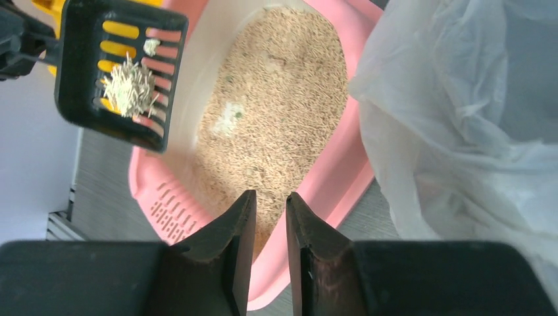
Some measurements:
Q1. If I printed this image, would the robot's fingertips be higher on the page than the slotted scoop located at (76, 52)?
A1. no

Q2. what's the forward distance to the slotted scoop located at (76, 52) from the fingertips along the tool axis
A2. approx. 12.6 centimetres

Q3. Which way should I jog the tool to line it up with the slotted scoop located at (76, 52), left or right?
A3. left

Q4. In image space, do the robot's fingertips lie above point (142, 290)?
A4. yes

